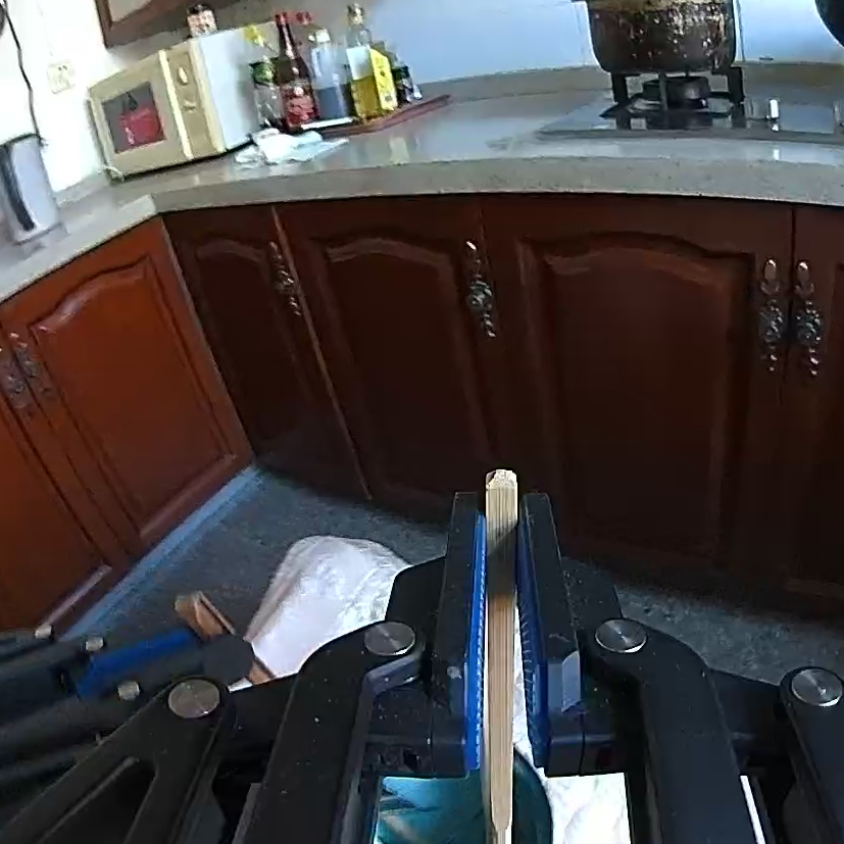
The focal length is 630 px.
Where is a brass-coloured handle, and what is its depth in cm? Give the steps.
Location: (482, 304)
Edge pixels: (473, 243), (484, 334)
Size in the image = √((484 - 473)² + (334 - 243)²) = 92 px
Actual size ≈ 13.4 cm
Depth = focal length × actual size / size in the image = 630 × 13.4 / 92 = 91.8 cm
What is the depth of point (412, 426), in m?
1.105
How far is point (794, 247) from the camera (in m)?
0.621
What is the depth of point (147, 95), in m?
1.256
